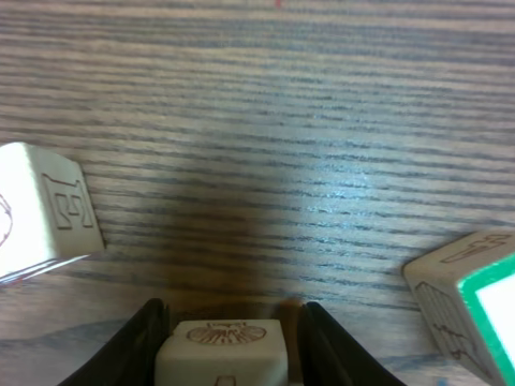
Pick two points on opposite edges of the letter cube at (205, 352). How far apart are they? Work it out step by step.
Physical size ≈ 2.8 cm
Endpoints: (159, 352), (285, 352)
Size in pixels = 285 − 159 = 126 px
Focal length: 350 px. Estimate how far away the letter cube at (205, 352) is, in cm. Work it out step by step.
Distance from the camera = focal length × physical size ÷ size in pixels = 350 × 2.8 ÷ 126 = 7.8 cm
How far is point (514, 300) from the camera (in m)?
0.075
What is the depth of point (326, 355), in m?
0.068
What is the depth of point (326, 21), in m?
0.116
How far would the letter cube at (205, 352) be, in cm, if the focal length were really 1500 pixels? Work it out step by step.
Distance from the camera = focal length × physical size ÷ size in pixels = 1500 × 2.8 ÷ 126 = 33.3 cm
